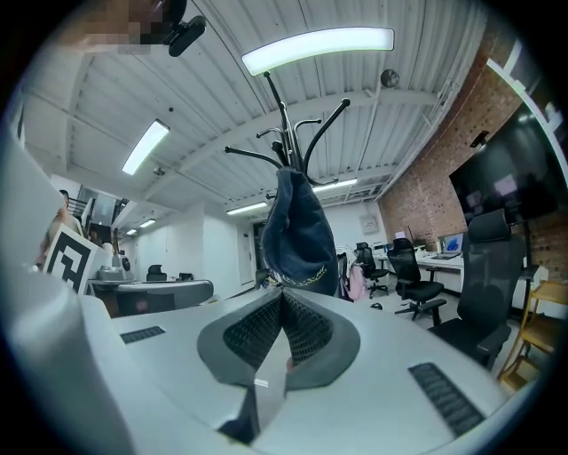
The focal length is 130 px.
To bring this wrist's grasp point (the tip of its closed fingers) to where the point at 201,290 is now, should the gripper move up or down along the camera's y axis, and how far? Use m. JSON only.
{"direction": "down", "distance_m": 0.025}

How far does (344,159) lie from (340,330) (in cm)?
311.3

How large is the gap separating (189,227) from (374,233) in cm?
564.6

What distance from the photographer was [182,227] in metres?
3.470

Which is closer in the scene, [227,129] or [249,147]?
[227,129]

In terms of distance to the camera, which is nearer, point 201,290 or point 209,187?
point 201,290

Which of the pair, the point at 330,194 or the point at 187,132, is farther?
the point at 330,194

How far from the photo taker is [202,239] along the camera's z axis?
3.125 m

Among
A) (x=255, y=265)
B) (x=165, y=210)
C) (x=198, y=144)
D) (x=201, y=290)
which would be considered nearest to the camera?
(x=201, y=290)

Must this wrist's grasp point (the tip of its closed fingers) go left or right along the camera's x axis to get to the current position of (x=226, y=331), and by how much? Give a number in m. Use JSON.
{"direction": "left", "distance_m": 0.024}

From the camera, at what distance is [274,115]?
1404 millimetres

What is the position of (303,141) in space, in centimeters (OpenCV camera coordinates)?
(32.1, -138.1, 201.2)

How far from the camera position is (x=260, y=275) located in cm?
162.9

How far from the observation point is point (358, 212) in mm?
4115

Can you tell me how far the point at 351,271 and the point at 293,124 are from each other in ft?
6.976

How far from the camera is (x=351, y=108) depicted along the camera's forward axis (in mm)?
1387

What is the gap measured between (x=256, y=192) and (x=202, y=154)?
6.364 feet

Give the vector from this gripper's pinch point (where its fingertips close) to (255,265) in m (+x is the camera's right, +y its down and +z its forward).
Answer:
(-1.149, 1.529, 4.965)

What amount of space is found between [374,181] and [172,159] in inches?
187.90

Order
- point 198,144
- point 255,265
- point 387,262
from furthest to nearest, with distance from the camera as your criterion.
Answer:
point 255,265, point 387,262, point 198,144

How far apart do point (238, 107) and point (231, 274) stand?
402.9 centimetres

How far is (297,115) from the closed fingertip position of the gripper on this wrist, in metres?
1.819

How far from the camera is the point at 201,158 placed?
5.746 ft

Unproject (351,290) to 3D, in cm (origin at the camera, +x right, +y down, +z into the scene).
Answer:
(79.6, 77.3, 140.3)

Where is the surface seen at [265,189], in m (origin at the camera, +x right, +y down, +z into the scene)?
(-0.502, -0.937, 3.491)

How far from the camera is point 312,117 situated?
5.139 ft

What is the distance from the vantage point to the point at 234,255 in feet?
13.682
